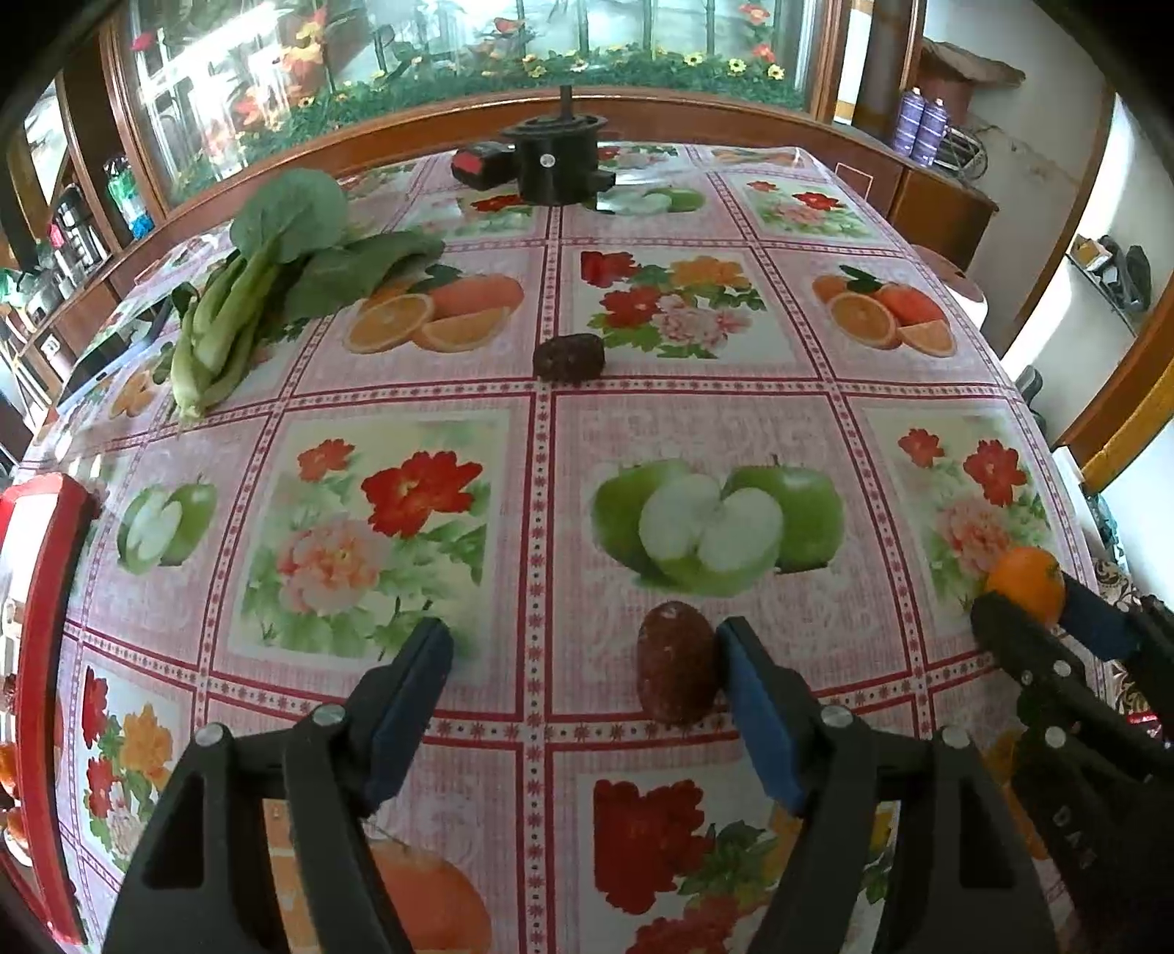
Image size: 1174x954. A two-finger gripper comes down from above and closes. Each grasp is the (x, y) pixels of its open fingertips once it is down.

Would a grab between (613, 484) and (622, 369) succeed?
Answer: No

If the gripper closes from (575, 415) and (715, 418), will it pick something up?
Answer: No

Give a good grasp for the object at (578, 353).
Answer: [[563, 425], [577, 322]]

